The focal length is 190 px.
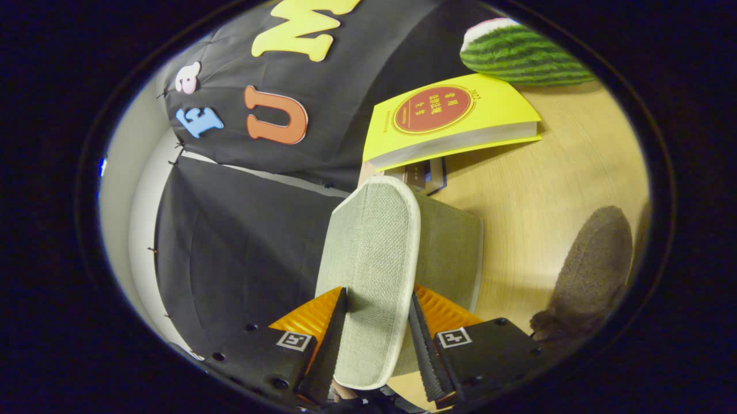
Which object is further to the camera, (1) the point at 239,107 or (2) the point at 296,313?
(1) the point at 239,107

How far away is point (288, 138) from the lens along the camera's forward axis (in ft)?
2.293

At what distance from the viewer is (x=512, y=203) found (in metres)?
0.192

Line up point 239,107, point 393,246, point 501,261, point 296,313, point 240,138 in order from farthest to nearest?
point 240,138 > point 239,107 > point 501,261 > point 393,246 > point 296,313

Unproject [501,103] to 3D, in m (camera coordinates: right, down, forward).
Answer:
(0.175, -0.166, 0.163)

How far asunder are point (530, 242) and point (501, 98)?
22.6 centimetres

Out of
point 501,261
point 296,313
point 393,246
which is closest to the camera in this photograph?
point 296,313

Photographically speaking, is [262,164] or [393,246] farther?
[262,164]

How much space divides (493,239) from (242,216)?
1129 mm

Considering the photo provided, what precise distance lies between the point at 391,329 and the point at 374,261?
6.0 cm

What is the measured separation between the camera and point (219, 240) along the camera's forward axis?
794mm

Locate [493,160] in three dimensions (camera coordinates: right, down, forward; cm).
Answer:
(18.7, -8.7, 23.6)

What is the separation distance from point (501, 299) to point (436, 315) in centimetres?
14.8

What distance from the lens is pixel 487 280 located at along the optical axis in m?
0.188

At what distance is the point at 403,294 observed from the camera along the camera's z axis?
107 mm

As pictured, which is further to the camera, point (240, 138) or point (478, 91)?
point (240, 138)

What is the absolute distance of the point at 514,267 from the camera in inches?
6.30

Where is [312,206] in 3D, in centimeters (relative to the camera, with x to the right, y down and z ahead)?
(-34.4, -2.0, 100.0)

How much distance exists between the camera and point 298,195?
983 millimetres

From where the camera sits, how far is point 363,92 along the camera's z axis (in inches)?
17.57

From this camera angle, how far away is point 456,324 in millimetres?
72

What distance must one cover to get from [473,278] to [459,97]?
0.296m

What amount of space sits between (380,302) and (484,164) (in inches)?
10.79
